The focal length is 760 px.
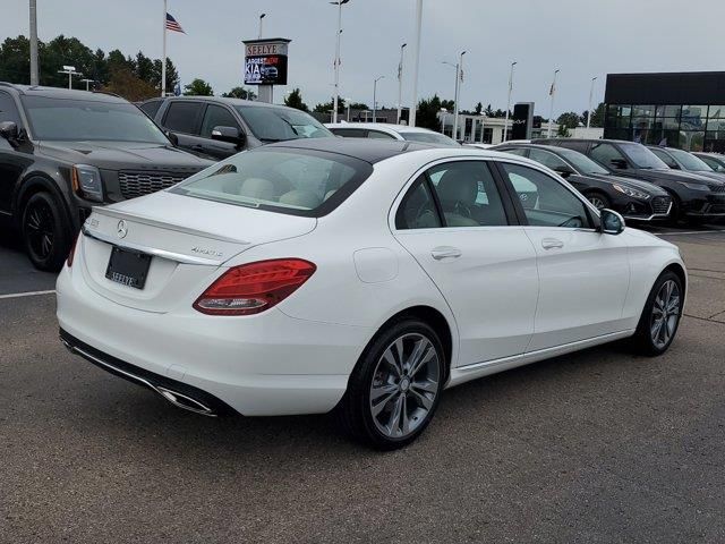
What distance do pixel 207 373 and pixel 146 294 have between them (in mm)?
528

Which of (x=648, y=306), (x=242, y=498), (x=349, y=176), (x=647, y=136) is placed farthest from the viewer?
(x=647, y=136)

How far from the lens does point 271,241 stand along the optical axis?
3396 mm

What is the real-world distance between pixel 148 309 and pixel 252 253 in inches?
22.1

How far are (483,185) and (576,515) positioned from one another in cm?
202

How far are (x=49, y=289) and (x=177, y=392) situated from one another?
162 inches

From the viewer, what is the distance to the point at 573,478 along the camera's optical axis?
3.71 metres

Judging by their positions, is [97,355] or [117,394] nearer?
[97,355]

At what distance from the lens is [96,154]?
743cm

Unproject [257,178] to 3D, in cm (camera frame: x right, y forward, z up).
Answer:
(-59, 428, 52)

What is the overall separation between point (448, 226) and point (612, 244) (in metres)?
1.72

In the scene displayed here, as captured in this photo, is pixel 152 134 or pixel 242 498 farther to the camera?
pixel 152 134

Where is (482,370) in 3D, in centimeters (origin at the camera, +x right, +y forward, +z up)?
(68, 433, -56)

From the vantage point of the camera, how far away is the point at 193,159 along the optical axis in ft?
26.3

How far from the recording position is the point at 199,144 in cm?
1105

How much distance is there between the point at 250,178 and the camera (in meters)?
4.30

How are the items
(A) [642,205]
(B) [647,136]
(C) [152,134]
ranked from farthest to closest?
(B) [647,136] → (A) [642,205] → (C) [152,134]

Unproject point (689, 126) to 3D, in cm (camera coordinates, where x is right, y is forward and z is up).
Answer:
(2244, 5247, 999)

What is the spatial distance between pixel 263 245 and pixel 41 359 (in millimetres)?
2424

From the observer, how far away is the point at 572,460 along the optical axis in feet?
12.9

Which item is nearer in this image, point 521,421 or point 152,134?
point 521,421

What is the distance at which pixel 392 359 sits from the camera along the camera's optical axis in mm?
3762

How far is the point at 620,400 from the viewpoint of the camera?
16.1 ft
